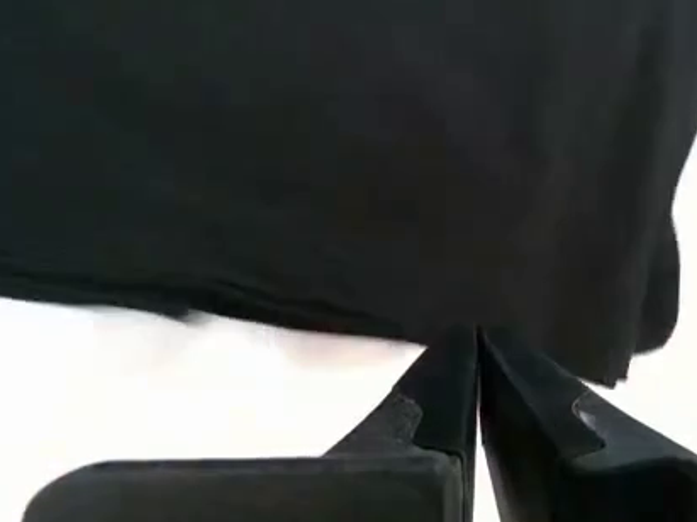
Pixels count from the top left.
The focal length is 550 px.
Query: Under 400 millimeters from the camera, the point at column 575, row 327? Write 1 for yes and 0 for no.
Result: 1
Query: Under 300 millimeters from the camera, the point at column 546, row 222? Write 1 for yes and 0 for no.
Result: 1
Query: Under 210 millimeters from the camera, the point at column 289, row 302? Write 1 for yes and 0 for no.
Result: 1
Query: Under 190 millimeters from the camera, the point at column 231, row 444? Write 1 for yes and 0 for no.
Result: 1
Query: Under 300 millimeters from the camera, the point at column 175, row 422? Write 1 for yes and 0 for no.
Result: 1
